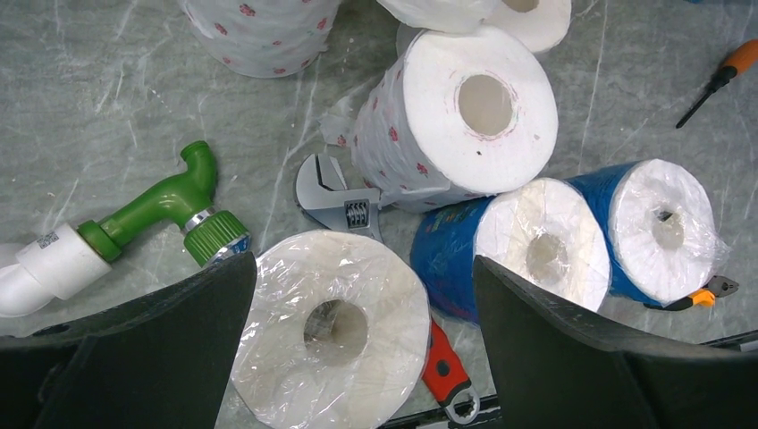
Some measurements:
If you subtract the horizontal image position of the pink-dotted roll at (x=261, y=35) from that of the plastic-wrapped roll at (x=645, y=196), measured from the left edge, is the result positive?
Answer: yes
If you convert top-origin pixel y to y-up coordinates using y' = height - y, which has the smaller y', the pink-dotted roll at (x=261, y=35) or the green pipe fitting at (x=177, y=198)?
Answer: the green pipe fitting
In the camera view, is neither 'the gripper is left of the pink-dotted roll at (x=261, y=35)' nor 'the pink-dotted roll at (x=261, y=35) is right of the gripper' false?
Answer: no
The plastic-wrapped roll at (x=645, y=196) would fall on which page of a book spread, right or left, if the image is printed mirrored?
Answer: left
